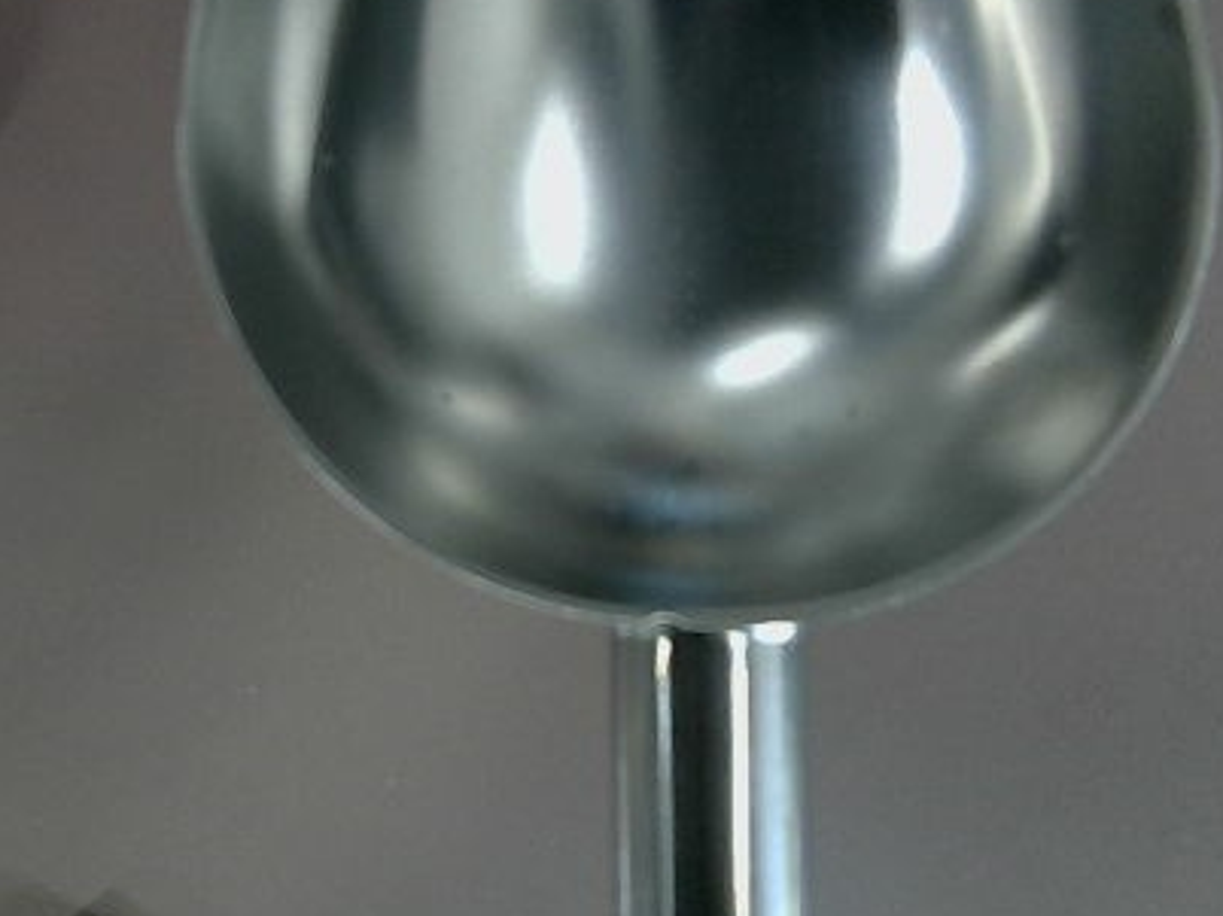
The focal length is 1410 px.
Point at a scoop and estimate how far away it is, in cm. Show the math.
Location: (704, 120)
Opposite edges: (278, 392), (1148, 392)
Apparent span = 1148 - 278 = 870 px
True span: about 8.5 cm
Distance from the camera = focal length * true span / apparent span = 1410 * 8.5 / 870 = 13.8 cm
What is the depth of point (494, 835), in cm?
40.3
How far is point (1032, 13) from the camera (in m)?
0.142
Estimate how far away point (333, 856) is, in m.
0.415
